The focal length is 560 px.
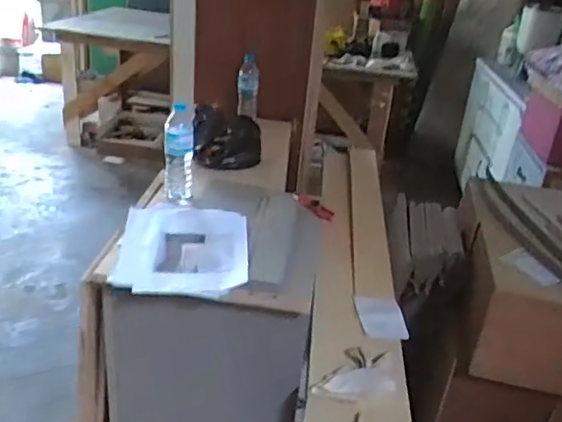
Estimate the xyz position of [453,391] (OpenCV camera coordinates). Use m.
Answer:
(0.487, 0.510, 1.582)

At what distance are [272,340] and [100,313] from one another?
355 mm

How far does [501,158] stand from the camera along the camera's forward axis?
2600 millimetres

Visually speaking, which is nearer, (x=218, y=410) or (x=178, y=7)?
(x=218, y=410)

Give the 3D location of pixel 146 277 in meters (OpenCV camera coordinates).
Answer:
(-0.247, 0.122, 1.028)

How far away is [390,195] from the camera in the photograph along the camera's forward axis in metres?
1.812

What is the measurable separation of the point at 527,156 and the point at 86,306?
71.34 inches

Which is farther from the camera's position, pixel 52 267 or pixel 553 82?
pixel 52 267

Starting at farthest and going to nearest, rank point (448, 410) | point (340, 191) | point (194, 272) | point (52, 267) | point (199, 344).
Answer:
point (52, 267)
point (340, 191)
point (448, 410)
point (199, 344)
point (194, 272)

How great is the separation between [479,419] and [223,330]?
2.814 feet

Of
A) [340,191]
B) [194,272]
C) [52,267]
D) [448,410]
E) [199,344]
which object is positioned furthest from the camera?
[52,267]

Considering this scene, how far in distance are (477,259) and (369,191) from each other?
455 millimetres

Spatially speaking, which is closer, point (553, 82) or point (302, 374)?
point (302, 374)

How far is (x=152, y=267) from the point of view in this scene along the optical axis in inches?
41.34

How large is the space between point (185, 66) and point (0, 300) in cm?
126.9

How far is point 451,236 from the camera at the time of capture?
5.707 feet

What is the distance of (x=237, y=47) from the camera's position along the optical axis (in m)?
1.934

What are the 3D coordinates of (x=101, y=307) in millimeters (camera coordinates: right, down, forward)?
(-360, 193, 1126)

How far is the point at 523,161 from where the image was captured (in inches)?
88.99

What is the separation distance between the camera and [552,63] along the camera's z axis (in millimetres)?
2002

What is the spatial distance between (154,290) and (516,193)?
127.2cm

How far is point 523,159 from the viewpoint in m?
2.269

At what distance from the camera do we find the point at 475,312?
4.761 ft
